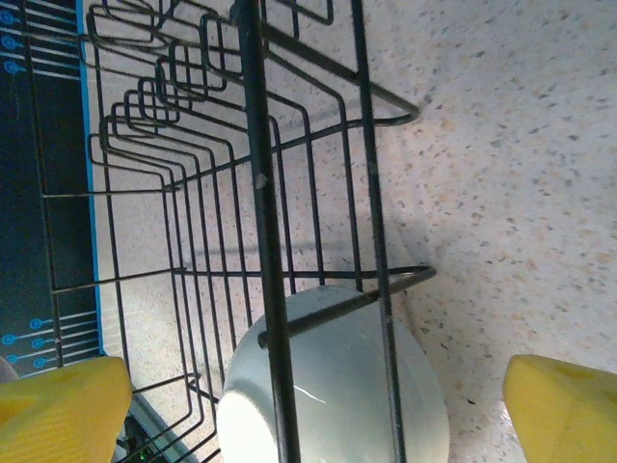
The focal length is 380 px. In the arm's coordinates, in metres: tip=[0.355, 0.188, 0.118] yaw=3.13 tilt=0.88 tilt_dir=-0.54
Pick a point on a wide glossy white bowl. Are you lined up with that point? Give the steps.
Wide glossy white bowl: at (337, 357)
Where the gripper would land if it went straight down: (315, 375)
Gap right in the image ≈ -0.033 m, ignoring height (the point only appears right of the landing spot because of the viewpoint)
Gap up in the image ≈ -0.016 m, ignoring height (the point only appears above the landing spot because of the viewpoint)
Image right, in the arm's axes = (cos(yaw), sin(yaw)) = (cos(3.13), sin(3.13)) = (-1.000, 0.012)
Image up, in the arm's axes = (-sin(yaw), cos(yaw)) = (-0.012, -1.000)
Move = gap right * image right + gap up * image up = -0.033 * (-1.000, 0.012) + (-0.016) * (-0.012, -1.000) = (0.033, 0.016) m
Goal = tip + move = (0.355, 0.188) + (0.033, 0.016) = (0.388, 0.204) m
Distance to move = sqrt(0.033^2 + 0.016^2) = 0.037 m
Lined up (within 0.02 m)? 0.037 >= 0.02, so no
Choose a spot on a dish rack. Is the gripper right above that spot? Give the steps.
Dish rack: at (219, 111)
Where the gripper would land if it went straight down: (315, 375)
Gap right in the image ≈ -0.220 m
Gap up in the image ≈ 0.127 m
Image right, in the arm's axes = (cos(yaw), sin(yaw)) = (cos(3.13), sin(3.13)) = (-1.000, 0.012)
Image up, in the arm's axes = (-sin(yaw), cos(yaw)) = (-0.012, -1.000)
Move = gap right * image right + gap up * image up = -0.220 * (-1.000, 0.012) + 0.127 * (-0.012, -1.000) = (0.218, -0.130) m
Goal = tip + move = (0.355, 0.188) + (0.218, -0.130) = (0.573, 0.058) m
Distance to move = sqrt(0.218^2 + (-0.130)^2) = 0.254 m
Lined up (within 0.02 m)? 0.254 >= 0.02, so no
